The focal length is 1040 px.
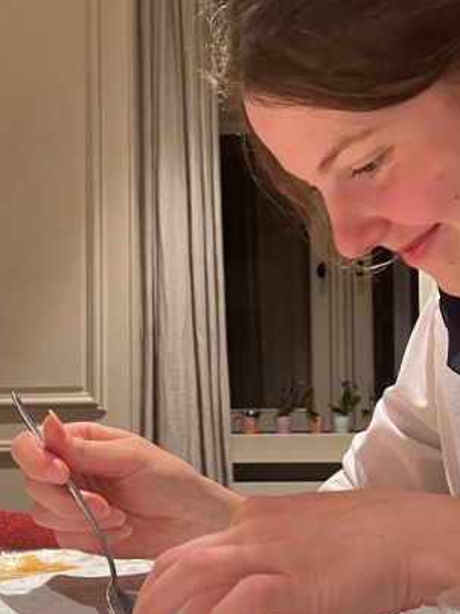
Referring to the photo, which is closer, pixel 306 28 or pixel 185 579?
pixel 185 579

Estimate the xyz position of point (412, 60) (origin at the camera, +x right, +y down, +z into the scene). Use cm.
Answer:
(14, -19, 82)

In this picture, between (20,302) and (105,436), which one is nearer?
(105,436)

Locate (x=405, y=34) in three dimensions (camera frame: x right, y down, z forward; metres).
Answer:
(0.14, -0.21, 0.81)

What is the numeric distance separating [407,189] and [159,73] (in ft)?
10.3

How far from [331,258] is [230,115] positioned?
314 cm

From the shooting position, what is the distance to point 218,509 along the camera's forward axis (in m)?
1.03

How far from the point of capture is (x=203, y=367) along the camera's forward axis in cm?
378

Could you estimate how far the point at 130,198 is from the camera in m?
3.82

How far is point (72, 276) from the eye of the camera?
386 centimetres

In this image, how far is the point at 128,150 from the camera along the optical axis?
383cm

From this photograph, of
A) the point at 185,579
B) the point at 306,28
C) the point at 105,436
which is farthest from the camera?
the point at 105,436

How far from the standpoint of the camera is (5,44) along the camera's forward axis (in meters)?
3.93

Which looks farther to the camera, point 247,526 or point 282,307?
point 282,307

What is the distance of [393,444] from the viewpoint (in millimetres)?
1233

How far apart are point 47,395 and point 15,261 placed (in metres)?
0.51

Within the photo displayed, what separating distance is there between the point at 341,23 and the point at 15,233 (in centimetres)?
323

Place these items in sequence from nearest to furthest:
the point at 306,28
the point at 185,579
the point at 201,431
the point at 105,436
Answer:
1. the point at 185,579
2. the point at 306,28
3. the point at 105,436
4. the point at 201,431

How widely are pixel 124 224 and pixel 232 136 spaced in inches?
30.7

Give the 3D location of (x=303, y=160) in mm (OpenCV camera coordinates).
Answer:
(62, -123, 873)

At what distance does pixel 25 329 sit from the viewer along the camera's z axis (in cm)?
388

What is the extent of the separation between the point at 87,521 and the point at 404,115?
455mm

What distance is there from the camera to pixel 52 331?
3.86 meters
